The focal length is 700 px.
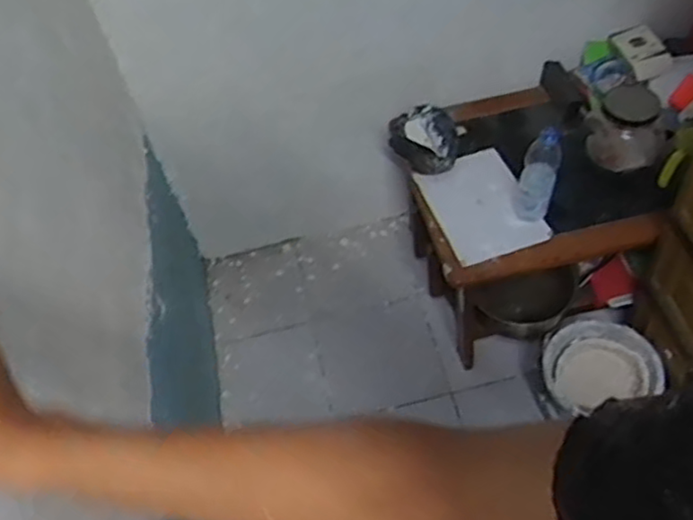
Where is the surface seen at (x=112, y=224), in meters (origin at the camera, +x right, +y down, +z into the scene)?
(-0.375, -0.058, 1.114)

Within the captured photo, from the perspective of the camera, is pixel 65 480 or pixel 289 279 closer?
pixel 65 480

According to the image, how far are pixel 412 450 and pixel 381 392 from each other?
4.275 ft

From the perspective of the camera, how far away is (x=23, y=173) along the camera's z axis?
0.802 m

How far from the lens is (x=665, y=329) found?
4.699 feet

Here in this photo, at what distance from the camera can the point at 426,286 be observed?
176.6 centimetres

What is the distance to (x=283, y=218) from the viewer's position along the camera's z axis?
1.985m

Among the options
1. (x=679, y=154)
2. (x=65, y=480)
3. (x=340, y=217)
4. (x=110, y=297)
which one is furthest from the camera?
(x=340, y=217)

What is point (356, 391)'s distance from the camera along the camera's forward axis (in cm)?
168.7

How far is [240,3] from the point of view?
1.512 metres

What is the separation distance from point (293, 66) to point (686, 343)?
3.419 feet

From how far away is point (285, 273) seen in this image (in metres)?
1.820

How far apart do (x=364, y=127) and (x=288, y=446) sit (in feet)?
4.758

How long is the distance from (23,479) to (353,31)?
1331 mm

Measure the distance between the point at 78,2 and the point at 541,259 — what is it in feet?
3.252

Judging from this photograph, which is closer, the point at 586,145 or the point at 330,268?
the point at 586,145

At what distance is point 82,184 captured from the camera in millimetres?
1009

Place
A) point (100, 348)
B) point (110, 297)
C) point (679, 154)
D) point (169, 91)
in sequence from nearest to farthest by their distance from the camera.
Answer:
point (100, 348) → point (110, 297) → point (679, 154) → point (169, 91)

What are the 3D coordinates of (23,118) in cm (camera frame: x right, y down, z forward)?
(-39.0, -17.0, 84.0)

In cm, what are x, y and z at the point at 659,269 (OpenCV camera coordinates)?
(63.0, 2.0, 140.2)

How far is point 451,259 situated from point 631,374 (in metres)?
0.496

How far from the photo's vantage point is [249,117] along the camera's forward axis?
1.768 m

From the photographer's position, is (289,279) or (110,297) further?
(289,279)
